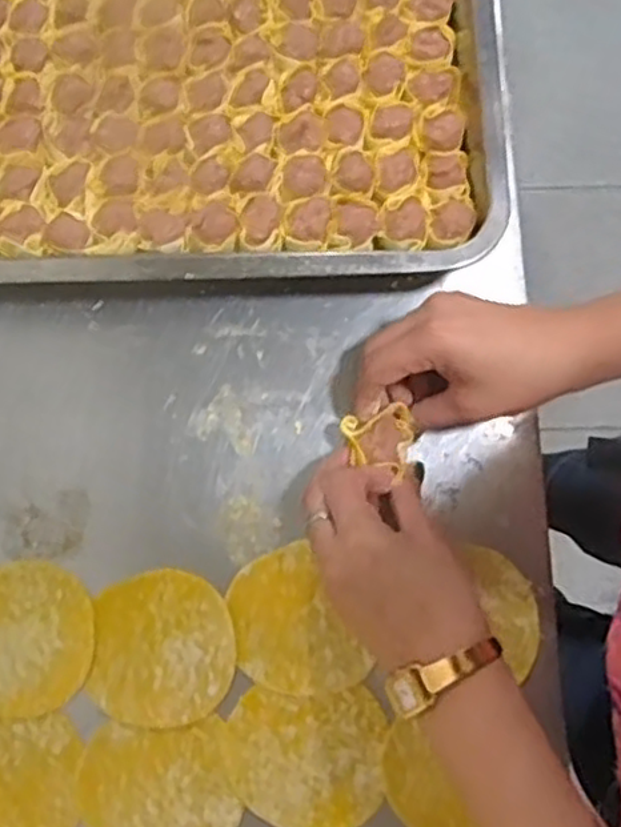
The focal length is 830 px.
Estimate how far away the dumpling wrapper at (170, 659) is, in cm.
46.2
